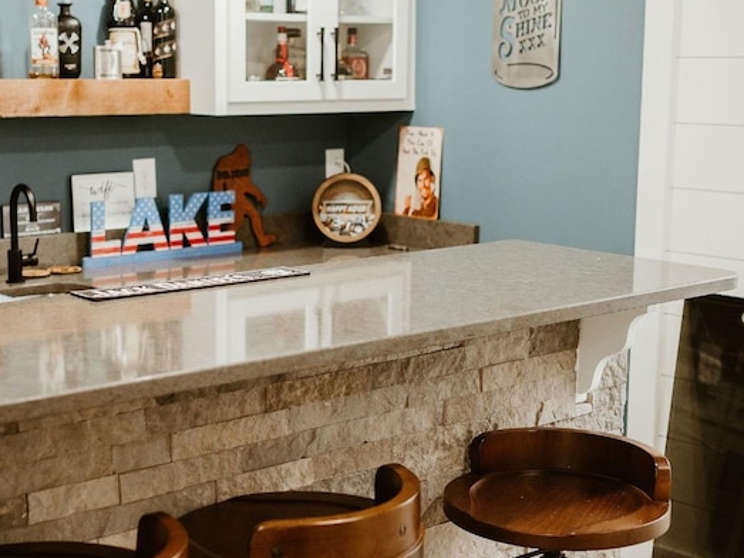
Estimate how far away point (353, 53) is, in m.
4.492
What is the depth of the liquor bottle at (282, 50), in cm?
421.9
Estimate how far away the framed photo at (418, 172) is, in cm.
460.2
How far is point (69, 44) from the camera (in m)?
3.986
